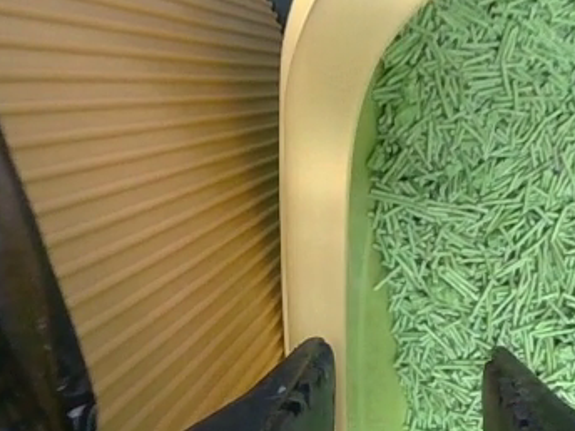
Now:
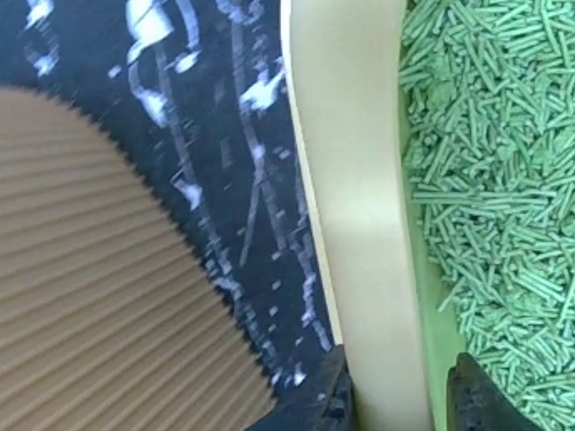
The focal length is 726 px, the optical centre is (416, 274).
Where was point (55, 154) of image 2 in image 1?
[248, 20]
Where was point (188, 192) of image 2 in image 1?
hidden
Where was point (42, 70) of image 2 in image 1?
out of view
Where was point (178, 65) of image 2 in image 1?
out of view
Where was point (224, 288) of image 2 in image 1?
hidden
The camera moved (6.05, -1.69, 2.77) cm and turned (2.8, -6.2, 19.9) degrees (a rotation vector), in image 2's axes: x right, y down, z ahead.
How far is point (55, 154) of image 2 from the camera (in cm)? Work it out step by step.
Same point in image 1: (248, 20)
Lens distortion: small
With the camera's turn undone = (248, 20) rotated by (-2.8, 6.2, -19.9) degrees = (262, 120)
Parallax in x = 262 - 55 = 207 px
Pixels from centre = 262 - 416 = -154 px
Depth = (focal length * move right - pixels from centre * move ahead) / parallax = (726 * 6.05 - (-154) * 2.77) / 207 = (4392.3 - (-426.58)) / 207 = 4818.88 / 207 = 23.3 cm
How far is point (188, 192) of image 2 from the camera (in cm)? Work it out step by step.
Same point in image 1: hidden, so can't triangulate
Depth: about 26.7 cm
